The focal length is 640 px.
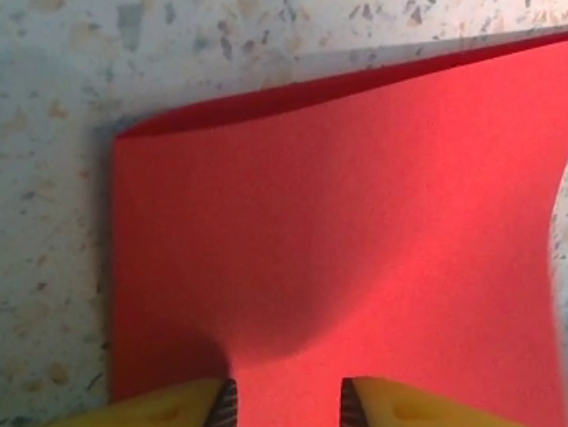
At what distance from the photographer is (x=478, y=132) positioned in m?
0.102

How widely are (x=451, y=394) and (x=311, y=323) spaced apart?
5.9 cm

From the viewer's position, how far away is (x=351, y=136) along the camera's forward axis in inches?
3.27

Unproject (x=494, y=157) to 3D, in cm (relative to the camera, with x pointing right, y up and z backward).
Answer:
(3.6, 1.0, -10.8)

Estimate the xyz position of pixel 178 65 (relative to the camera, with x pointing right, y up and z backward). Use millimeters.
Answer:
(-11, 15, -64)

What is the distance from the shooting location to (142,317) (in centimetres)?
7.6

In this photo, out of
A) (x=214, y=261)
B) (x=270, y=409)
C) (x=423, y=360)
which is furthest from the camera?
(x=423, y=360)

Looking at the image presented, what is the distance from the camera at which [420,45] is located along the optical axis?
86mm

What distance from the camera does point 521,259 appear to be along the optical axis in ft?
0.438

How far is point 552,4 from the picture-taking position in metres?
0.101

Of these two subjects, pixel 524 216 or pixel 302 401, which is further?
pixel 524 216

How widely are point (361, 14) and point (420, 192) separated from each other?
0.107 ft

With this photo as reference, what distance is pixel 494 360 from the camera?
0.148m

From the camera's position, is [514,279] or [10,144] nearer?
[10,144]

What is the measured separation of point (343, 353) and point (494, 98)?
47 millimetres

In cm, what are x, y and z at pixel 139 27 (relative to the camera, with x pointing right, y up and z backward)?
(-1.4, 1.8, -6.0)

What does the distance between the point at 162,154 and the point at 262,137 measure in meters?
0.013

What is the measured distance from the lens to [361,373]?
113mm

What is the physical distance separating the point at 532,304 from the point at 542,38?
0.224 feet

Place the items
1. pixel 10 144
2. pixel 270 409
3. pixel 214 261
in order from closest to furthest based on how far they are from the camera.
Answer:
pixel 10 144 → pixel 214 261 → pixel 270 409

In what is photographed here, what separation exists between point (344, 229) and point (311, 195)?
1.0 centimetres

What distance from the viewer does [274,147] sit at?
0.076 meters
